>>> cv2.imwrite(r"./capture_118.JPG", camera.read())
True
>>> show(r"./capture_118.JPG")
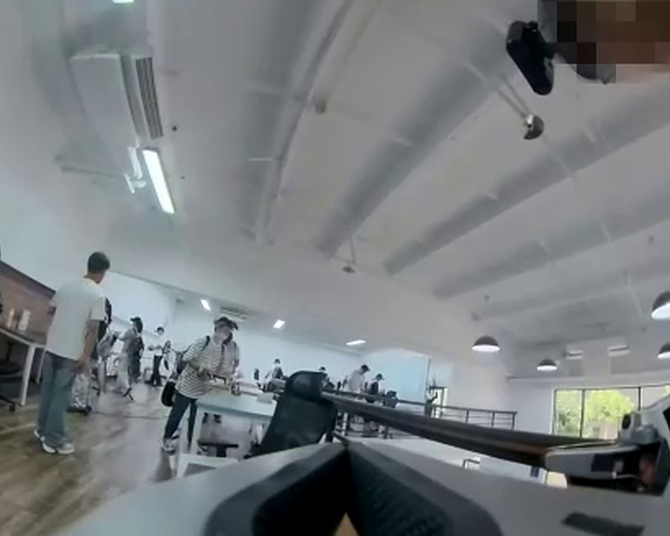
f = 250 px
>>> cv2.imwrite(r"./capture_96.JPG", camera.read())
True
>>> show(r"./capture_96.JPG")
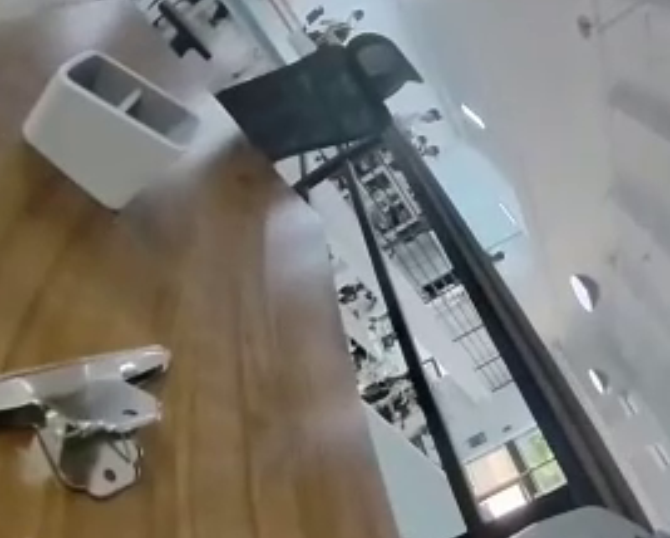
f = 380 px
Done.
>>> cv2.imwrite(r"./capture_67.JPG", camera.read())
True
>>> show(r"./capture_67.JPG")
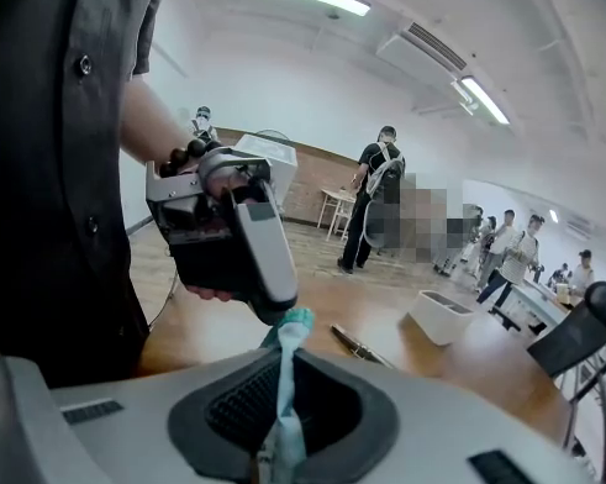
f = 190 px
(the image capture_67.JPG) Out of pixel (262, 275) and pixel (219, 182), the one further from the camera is pixel (219, 182).
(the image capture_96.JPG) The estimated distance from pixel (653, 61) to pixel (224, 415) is 14 ft.
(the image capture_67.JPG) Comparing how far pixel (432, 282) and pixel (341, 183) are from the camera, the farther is pixel (341, 183).
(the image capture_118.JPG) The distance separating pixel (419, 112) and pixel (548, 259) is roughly 10 ft.
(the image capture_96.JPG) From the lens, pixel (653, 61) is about 9 ft away.
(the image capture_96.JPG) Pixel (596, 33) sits 10 ft from the camera.
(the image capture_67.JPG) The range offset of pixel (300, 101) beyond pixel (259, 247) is 8 ft.
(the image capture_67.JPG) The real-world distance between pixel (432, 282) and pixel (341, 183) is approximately 8 ft.
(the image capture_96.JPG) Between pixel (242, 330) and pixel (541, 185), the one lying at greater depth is pixel (541, 185).
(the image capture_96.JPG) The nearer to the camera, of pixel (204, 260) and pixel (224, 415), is pixel (224, 415).
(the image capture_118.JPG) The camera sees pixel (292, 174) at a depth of 10 ft.
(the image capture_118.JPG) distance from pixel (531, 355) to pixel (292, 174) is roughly 21 ft
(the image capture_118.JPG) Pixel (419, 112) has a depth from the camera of 8 ft.
